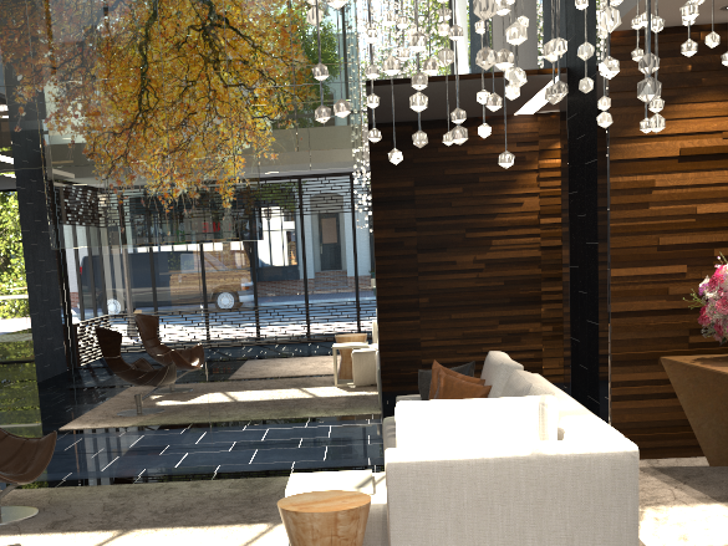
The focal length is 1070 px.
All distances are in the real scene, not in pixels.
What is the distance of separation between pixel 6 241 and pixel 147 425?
33.2 ft

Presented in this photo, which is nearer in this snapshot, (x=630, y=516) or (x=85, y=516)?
(x=630, y=516)

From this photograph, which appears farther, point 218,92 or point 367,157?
point 367,157

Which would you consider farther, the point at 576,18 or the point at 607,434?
the point at 576,18

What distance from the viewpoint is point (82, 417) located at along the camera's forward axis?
8.68 metres

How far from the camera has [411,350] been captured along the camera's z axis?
1160 cm

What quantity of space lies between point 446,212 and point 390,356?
162cm

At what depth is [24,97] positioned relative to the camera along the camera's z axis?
7709mm

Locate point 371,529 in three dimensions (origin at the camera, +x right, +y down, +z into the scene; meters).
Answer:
(0.04, 1.12, 4.60)

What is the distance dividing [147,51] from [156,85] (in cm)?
23

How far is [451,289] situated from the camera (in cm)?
1159

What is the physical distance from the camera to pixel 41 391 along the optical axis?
8.67 m

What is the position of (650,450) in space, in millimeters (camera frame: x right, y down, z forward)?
(1948, 1212, 7296)

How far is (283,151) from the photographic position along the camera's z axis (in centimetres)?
772

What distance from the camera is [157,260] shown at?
8655mm

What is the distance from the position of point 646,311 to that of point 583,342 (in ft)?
3.09

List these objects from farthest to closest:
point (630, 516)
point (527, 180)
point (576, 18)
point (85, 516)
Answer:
1. point (527, 180)
2. point (576, 18)
3. point (85, 516)
4. point (630, 516)

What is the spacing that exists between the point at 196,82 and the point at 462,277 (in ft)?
15.3

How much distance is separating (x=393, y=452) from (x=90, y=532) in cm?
241

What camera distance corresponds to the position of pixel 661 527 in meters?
5.55

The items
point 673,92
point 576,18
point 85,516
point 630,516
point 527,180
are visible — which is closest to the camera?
point 630,516

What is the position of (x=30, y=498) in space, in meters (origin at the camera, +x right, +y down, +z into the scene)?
(-2.25, 1.50, 7.01)

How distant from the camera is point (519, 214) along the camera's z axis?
11568 millimetres
